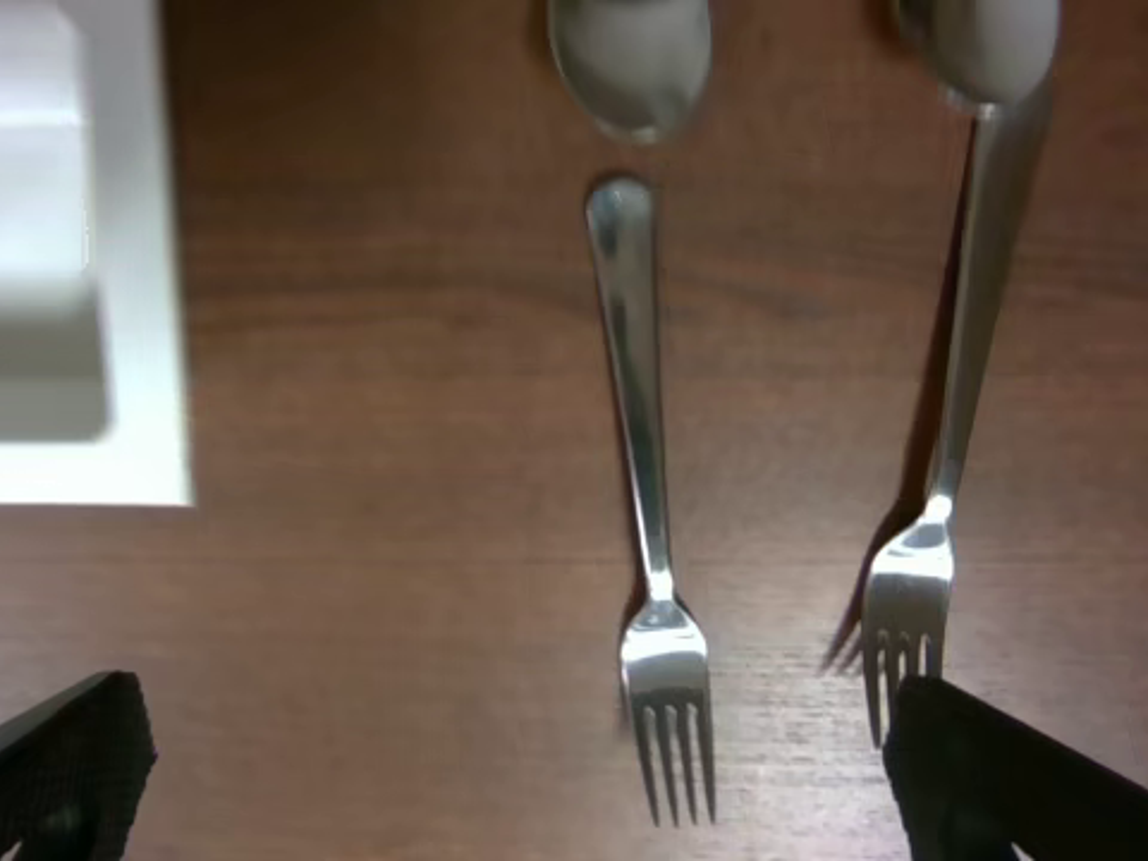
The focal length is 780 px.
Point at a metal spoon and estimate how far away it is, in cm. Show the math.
Location: (630, 46)
Endpoints: (560, 71), (706, 71)
Size in the image = 706 − 560 = 146 px
Real size ≈ 3.9 cm
Depth = focal length × real size / size in the image = 780 × 3.9 / 146 = 20.8 cm
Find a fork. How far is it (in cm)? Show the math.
Location: (907, 596)
Endpoints: (880, 745), (1004, 109)
Size in the image = √((1004 − 880)² + (745 − 109)²) = 648 px
Real size ≈ 19.4 cm
Depth = focal length × real size / size in the image = 780 × 19.4 / 648 = 23.4 cm
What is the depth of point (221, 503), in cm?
24.0
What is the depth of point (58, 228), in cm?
22.5
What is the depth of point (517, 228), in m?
0.222
